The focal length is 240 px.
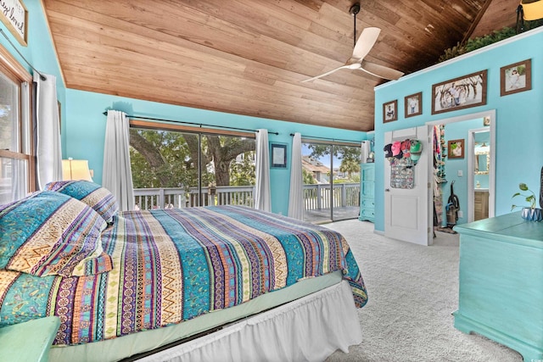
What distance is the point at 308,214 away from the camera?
20.6 feet

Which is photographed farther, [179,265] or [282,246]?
[282,246]

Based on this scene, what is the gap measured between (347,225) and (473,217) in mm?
2279

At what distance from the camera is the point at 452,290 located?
2322 mm

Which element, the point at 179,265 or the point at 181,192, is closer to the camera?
the point at 179,265

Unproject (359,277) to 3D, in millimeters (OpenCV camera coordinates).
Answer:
(608, 670, 1683)

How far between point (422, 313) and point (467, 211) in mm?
3686

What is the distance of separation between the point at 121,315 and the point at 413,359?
5.36ft

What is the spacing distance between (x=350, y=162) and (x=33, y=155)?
245 inches

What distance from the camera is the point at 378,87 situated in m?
4.42

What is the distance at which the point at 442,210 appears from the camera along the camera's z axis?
482 cm

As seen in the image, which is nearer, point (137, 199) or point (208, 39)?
point (208, 39)

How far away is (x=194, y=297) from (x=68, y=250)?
0.53 meters

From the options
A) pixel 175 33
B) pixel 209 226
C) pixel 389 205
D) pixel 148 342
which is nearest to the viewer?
pixel 148 342

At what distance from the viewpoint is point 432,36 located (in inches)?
152

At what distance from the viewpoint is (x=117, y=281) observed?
97 centimetres

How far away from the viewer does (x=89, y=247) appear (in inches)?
40.1

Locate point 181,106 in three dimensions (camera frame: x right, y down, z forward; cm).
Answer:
(-149, -123, 401)

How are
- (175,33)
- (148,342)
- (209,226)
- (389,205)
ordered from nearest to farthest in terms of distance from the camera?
1. (148,342)
2. (209,226)
3. (175,33)
4. (389,205)

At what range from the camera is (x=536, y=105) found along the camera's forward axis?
2.66 meters

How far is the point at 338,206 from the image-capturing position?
6898mm

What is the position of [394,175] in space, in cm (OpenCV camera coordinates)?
(209, -10, 412)

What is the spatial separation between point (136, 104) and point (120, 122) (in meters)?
0.41
